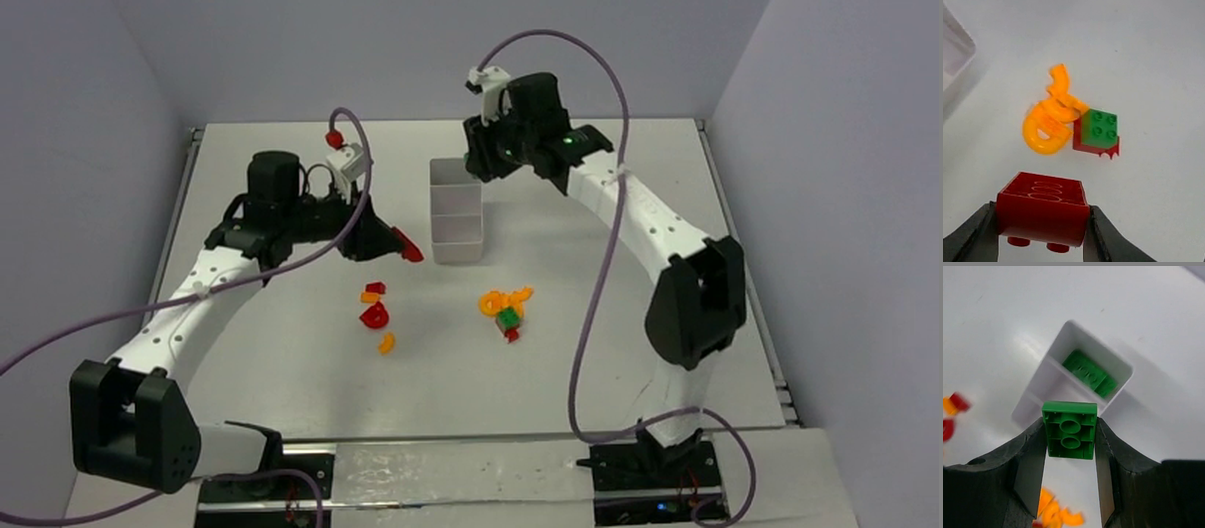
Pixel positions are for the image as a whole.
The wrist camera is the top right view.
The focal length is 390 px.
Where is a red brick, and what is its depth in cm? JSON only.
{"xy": [1042, 207], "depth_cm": 13.6}
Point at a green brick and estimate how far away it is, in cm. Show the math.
Pixel: (1099, 129)
Opposite edges: (1099, 110), (1099, 147)
Size in pixels = 147 - 110 = 37 px
Real size ≈ 3.6 cm
Depth = focal length · real size / size in pixels = 390 · 3.6 / 37 = 37.9 cm
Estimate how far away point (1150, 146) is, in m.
0.45
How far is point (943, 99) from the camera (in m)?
0.32
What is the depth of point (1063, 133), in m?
0.40
